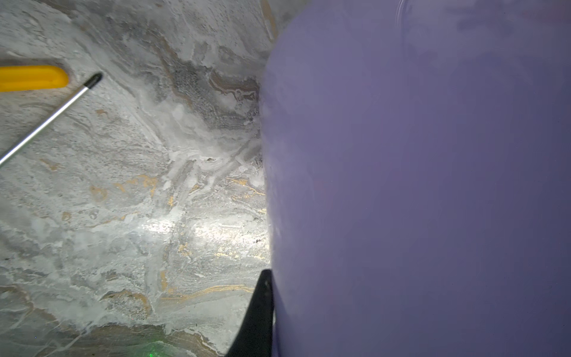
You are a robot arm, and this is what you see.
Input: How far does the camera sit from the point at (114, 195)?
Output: 19.1 cm
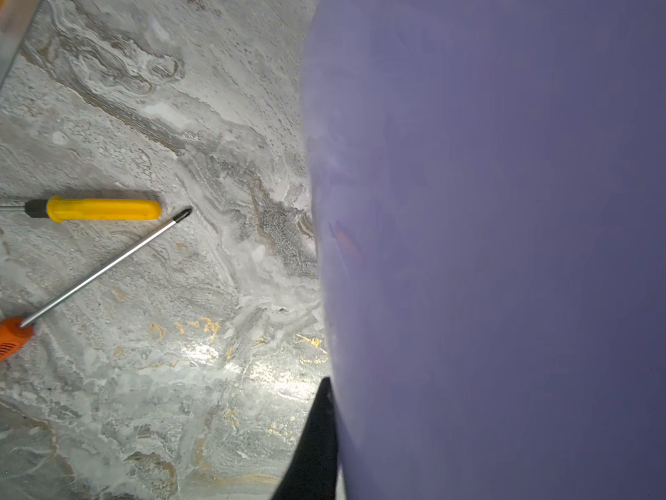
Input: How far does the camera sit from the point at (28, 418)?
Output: 24.6 cm
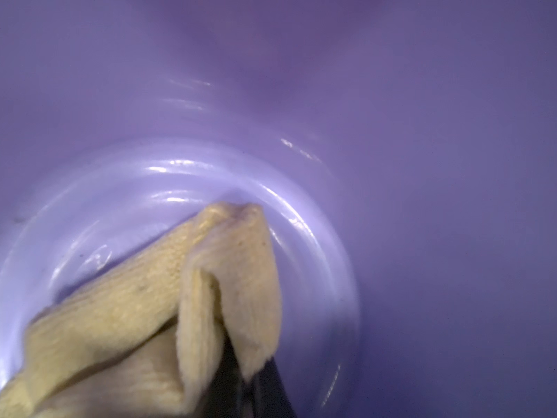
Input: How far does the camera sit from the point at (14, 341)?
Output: 7.9 cm
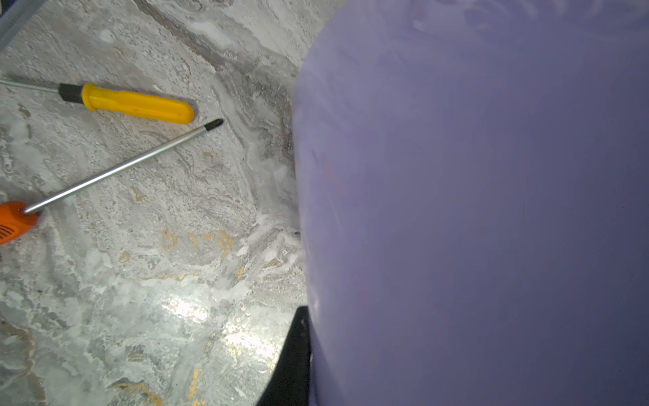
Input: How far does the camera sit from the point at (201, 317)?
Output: 18.5 cm
